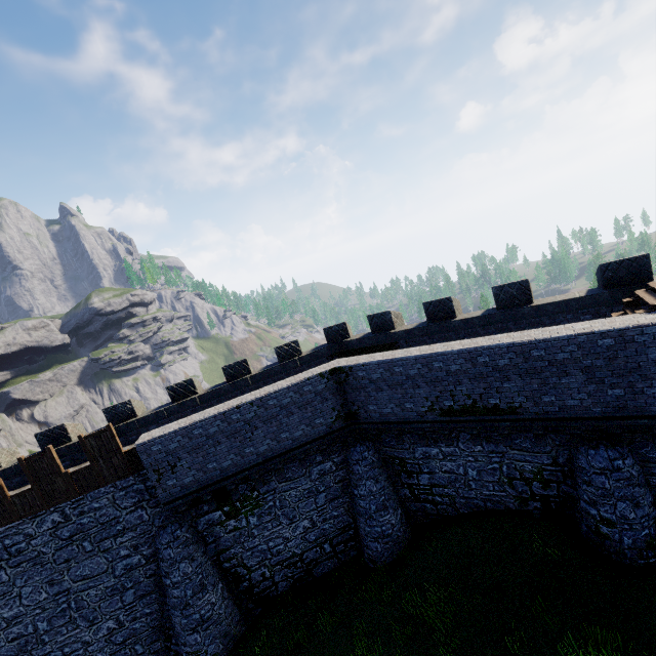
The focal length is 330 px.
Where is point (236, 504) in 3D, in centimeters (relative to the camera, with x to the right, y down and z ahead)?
(-386, 743, 1379)

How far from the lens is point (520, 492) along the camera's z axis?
11.9 meters

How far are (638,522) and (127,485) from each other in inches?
666

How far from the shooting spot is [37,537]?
12203mm

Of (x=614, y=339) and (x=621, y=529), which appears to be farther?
(x=621, y=529)

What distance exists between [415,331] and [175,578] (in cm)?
1412

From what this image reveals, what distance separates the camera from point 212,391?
16.6m

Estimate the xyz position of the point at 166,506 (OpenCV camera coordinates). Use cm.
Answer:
(-629, 697, 1279)

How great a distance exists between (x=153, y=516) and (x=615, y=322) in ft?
56.5

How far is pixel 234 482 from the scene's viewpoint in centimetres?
1342

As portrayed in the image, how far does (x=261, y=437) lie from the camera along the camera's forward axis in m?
13.3

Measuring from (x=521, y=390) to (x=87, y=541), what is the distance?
16708 mm

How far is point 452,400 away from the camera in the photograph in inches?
456

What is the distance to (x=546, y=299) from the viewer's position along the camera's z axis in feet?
43.0

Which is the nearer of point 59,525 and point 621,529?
point 621,529

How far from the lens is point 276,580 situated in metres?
14.5

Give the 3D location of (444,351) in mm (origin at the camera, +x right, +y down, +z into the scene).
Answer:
(3985, 790, 11234)

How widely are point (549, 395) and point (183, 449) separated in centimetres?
1288

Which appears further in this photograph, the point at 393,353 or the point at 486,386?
the point at 393,353

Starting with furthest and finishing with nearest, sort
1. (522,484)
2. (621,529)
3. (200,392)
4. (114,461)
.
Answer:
1. (200,392)
2. (114,461)
3. (522,484)
4. (621,529)

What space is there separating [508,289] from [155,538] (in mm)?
17426

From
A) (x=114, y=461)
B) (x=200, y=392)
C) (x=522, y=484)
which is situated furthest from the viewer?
(x=200, y=392)

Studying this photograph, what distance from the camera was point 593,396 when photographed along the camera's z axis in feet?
30.9
